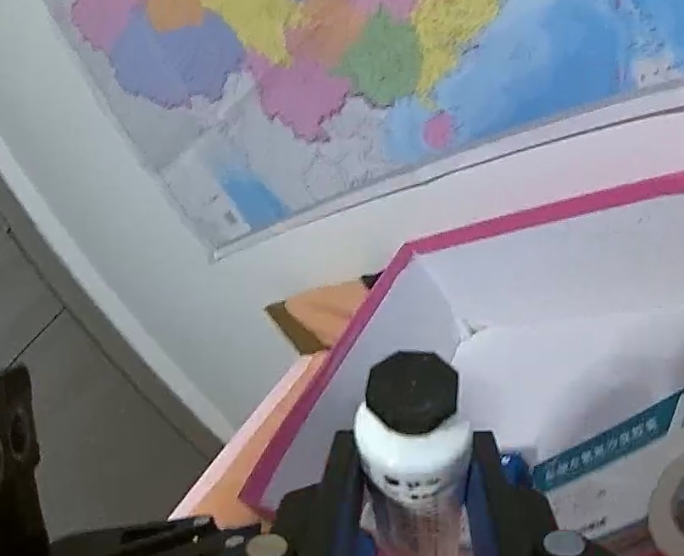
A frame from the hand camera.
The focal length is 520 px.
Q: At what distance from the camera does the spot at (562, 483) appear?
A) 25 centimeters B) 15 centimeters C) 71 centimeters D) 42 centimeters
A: A
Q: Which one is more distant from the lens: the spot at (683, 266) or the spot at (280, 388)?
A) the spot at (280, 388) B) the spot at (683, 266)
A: A
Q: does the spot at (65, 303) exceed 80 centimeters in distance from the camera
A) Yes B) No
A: A
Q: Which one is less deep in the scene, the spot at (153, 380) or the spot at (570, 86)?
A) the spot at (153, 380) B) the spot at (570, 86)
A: B
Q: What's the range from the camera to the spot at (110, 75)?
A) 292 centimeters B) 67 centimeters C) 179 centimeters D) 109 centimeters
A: B
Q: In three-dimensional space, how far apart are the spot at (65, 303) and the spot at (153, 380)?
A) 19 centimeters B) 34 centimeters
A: B
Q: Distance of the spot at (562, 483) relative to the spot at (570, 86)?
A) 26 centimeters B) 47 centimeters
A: A
